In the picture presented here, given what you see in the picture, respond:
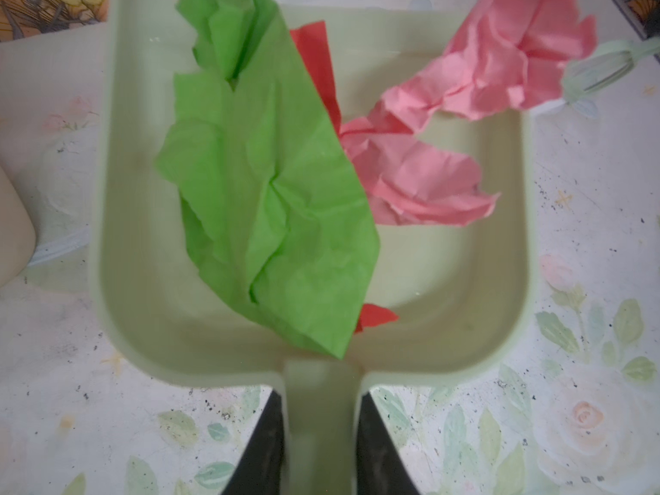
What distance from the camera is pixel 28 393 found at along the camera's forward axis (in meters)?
0.275

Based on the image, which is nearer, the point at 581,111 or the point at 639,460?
the point at 639,460

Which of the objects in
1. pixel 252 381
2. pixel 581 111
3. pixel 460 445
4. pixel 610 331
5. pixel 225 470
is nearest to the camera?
pixel 252 381

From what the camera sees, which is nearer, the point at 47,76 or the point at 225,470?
the point at 225,470

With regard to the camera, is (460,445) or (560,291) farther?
(560,291)

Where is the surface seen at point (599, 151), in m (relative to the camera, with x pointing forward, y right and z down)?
(0.388, 0.352, -0.118)

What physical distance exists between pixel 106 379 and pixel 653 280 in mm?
603

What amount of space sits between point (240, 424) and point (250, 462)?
25.1 centimetres

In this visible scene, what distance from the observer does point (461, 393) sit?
1.003 feet

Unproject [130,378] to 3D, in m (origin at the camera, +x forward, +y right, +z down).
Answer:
(0.285, -0.198, 0.120)

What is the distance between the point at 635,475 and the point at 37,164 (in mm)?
710

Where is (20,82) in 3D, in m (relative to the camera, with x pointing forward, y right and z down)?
(0.356, -0.404, -0.201)

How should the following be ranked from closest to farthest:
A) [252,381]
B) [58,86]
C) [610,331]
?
[252,381]
[610,331]
[58,86]

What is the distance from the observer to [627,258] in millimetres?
354

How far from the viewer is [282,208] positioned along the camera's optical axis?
77 millimetres

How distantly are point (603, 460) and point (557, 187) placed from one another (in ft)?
0.901

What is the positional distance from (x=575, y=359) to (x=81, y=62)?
0.688 metres

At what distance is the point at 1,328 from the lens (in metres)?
0.286

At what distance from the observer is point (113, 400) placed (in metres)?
0.279

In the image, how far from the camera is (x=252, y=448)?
7.3 cm

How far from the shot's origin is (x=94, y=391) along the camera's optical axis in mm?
280

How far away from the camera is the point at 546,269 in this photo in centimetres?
34.4

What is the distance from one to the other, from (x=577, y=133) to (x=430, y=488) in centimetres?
43.9
